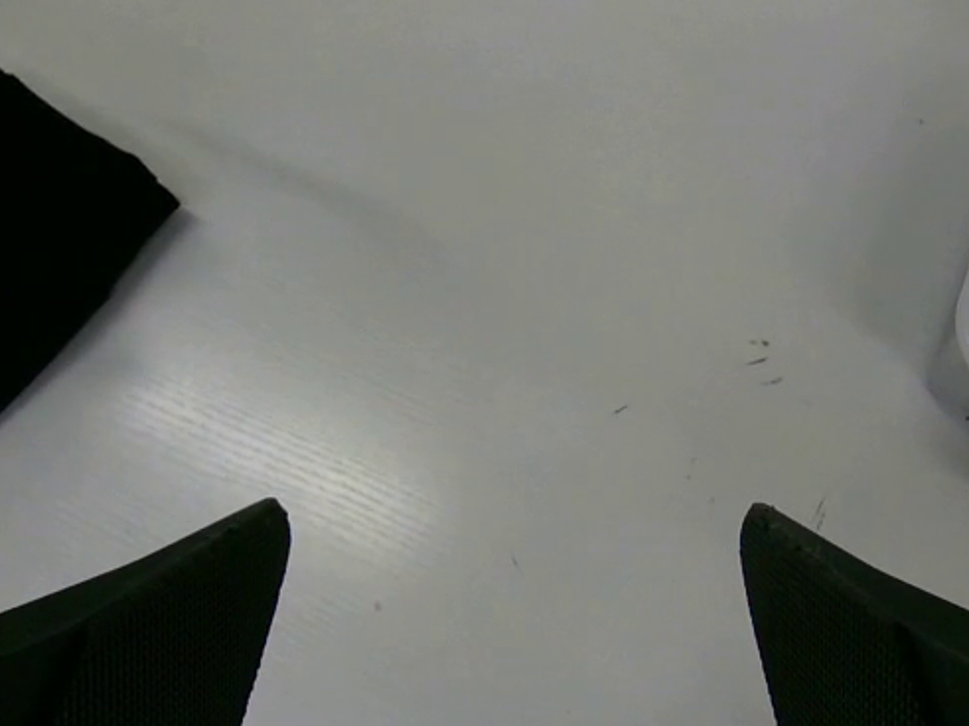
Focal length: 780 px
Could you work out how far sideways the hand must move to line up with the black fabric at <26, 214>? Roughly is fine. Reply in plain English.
From here, 273 millimetres to the left.
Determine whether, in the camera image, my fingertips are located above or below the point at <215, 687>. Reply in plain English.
In the camera image, the fingertips are above the point at <215, 687>.
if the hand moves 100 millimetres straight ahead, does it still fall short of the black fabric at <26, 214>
yep
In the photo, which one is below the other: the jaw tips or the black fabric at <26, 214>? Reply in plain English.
In the photo, the jaw tips are below the black fabric at <26, 214>.
